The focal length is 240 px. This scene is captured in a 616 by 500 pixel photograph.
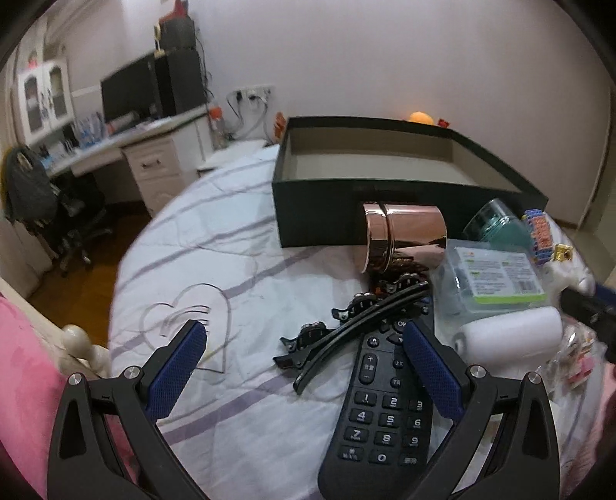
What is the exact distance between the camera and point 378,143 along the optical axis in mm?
335

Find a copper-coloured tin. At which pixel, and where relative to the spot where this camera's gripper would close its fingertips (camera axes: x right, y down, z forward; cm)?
(400, 237), offset (5.6, -4.4, -0.3)

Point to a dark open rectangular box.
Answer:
(407, 180)

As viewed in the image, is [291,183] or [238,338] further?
[291,183]

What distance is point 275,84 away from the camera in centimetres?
109.9

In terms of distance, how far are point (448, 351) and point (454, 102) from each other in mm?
1626

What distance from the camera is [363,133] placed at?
1.076 ft

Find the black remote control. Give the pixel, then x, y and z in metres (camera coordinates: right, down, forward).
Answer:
(385,407), at (0.036, 0.067, 0.083)

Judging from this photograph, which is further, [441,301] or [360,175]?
[360,175]

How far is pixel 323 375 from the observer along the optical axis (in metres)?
0.11

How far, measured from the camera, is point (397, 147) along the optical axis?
337 millimetres

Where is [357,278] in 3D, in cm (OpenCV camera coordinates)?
(3.7, 1.7, 15.6)

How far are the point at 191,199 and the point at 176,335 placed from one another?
0.20 meters

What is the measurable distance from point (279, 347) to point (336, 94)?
1.40 metres

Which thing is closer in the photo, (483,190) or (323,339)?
(323,339)

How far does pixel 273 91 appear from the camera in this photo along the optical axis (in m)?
1.13

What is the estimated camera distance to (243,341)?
124mm

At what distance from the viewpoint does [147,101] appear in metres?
0.98

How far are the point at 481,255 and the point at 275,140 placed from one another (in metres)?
1.39

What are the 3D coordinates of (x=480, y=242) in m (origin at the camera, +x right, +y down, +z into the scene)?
(0.128, -0.008, 0.135)
